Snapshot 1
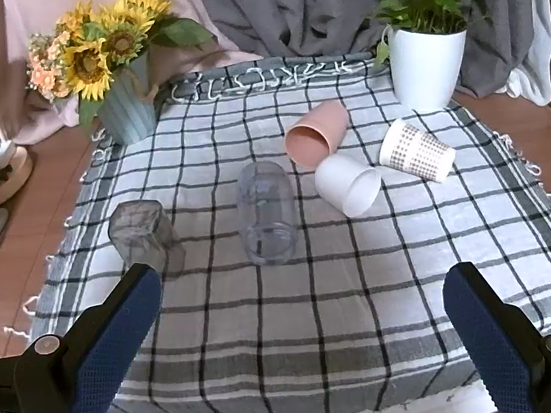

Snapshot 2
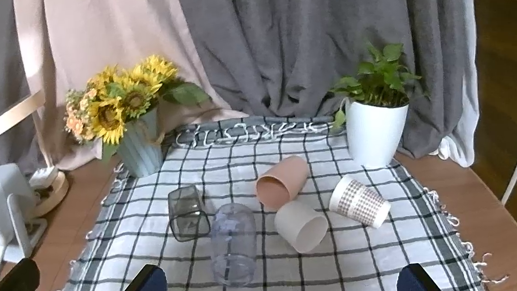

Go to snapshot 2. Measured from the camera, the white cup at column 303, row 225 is 402 millimeters away.
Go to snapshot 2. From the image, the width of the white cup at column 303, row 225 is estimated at 83 millimeters.
